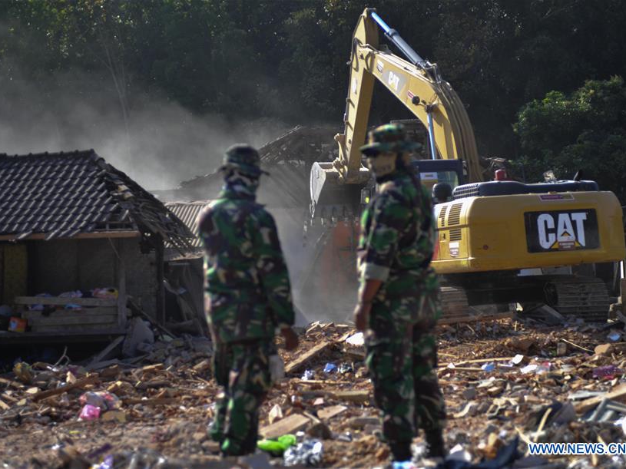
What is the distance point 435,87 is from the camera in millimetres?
14390

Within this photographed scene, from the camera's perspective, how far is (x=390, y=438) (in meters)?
5.14

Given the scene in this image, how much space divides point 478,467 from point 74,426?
178 inches

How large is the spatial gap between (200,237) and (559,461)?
2692mm

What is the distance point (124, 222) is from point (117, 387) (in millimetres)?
4791

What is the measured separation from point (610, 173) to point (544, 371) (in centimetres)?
2013

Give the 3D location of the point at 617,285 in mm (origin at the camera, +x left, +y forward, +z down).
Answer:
(-8495, 24186, 1412)

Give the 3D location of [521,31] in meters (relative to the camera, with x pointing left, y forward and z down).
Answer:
(-8.02, 33.27, -7.81)

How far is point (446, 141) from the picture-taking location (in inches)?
568

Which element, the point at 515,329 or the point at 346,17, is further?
the point at 346,17

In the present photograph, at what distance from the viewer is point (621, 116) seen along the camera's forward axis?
1233 inches

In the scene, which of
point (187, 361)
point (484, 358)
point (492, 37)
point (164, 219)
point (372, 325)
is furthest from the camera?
point (492, 37)

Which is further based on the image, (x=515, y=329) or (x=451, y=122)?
(x=451, y=122)

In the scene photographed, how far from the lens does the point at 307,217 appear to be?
72.1ft

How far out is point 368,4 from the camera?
33275mm

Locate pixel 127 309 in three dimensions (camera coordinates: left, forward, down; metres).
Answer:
(3.13, 14.59, 1.27)

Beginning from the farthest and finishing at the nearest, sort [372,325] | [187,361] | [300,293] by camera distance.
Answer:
1. [300,293]
2. [187,361]
3. [372,325]

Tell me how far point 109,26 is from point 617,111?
2268 centimetres

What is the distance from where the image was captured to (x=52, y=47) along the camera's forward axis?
38815 millimetres

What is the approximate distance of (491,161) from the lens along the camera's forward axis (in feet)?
75.7

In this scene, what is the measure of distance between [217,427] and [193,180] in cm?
2463

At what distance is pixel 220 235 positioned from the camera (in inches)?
211

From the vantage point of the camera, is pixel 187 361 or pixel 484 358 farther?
pixel 187 361
